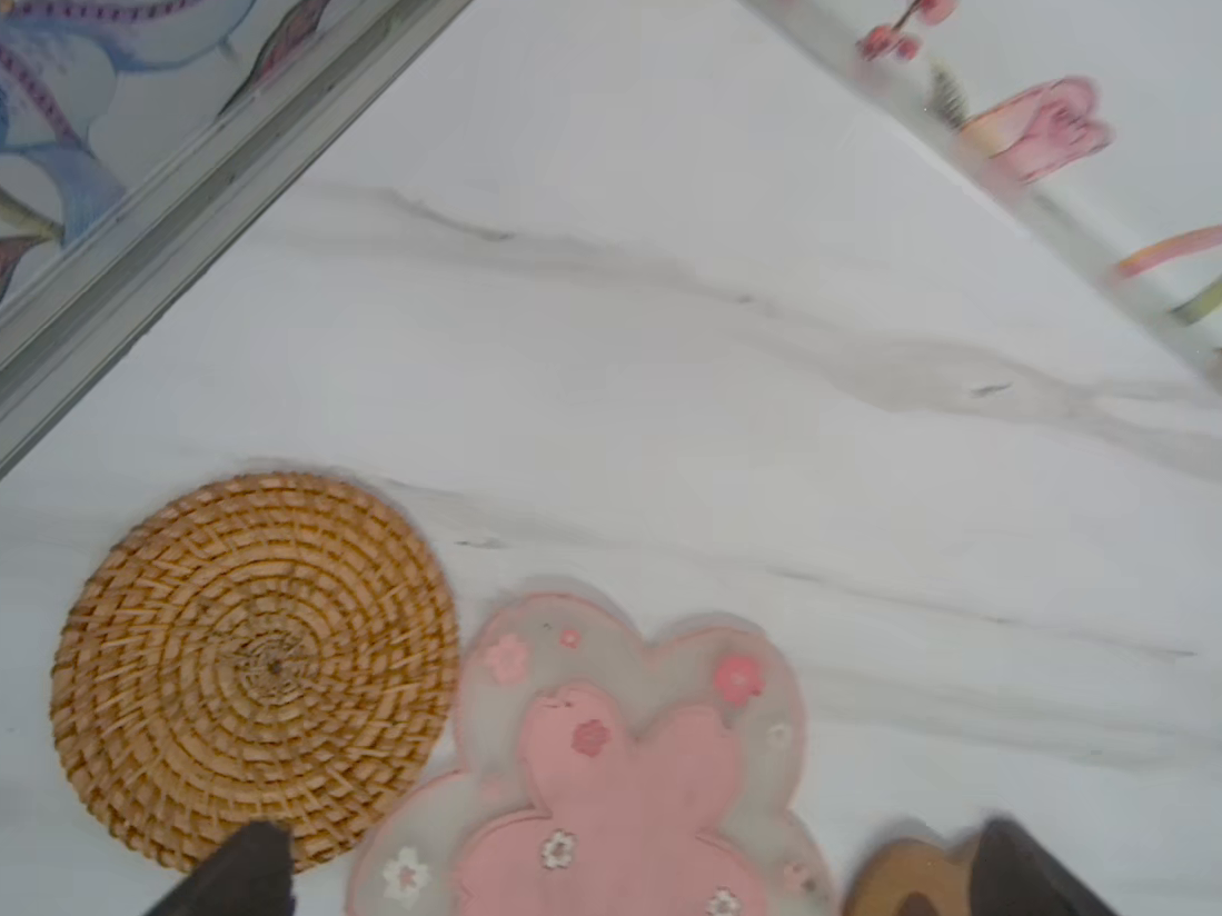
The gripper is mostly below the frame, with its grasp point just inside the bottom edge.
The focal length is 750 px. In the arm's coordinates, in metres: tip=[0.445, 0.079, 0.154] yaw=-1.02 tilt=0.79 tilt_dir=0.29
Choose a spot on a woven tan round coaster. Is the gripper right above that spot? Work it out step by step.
Woven tan round coaster: pixel (255, 670)
Going straight down, the gripper lands at: (496, 765)
Error right in the image ≈ -0.072 m
Error up in the image ≈ 0.026 m
Image right, in the arm's axes = (cos(yaw), sin(yaw)) = (cos(-1.02), sin(-1.02)) = (0.523, -0.852)
Image up, in the arm's axes = (-sin(yaw), cos(yaw)) = (0.852, 0.523)
Move = error right · image right + error up · image up = -0.072 · (0.523, -0.852) + 0.026 · (0.852, 0.523) = (-0.016, 0.075) m
Goal = tip + move = (0.445, 0.079) + (-0.016, 0.075) = (0.429, 0.154) m
Length of the move = √((-0.016)² + 0.075²) = 0.077 m
Lined up (within 0.02 m)? 0.077 ≥ 0.02, so no
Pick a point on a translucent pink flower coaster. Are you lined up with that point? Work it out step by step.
Translucent pink flower coaster: pixel (589, 902)
Going straight down, the gripper lands at: (496, 765)
Error right in the image ≈ 0.030 m
Error up in the image ≈ -0.037 m
Image right, in the arm's axes = (cos(yaw), sin(yaw)) = (cos(-1.02), sin(-1.02)) = (0.523, -0.852)
Image up, in the arm's axes = (-sin(yaw), cos(yaw)) = (0.852, 0.523)
Move = error right · image right + error up · image up = 0.030 · (0.523, -0.852) + (-0.037) · (0.852, 0.523) = (-0.016, -0.045) m
Goal = tip + move = (0.445, 0.079) + (-0.016, -0.045) = (0.429, 0.034) m
Length of the move = √((-0.016)² + (-0.045)²) = 0.048 m
Lined up (within 0.02 m)? 0.048 ≥ 0.02, so no
